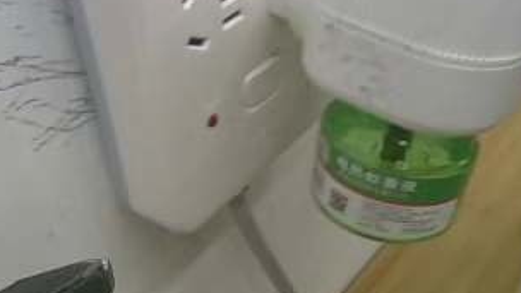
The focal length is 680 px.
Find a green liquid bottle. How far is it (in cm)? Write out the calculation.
Position in the image: (389, 180)
Edge pixels: (317, 159), (459, 198)
Apparent size = √((459 - 317)² + (198 - 159)²) = 147 px
Real size ≈ 4.1 cm
Distance from the camera = focal length × real size / apparent size = 680 × 4.1 / 147 = 19.0 cm
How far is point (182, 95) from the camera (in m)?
0.168
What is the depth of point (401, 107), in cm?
15.6
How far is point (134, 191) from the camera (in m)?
0.191
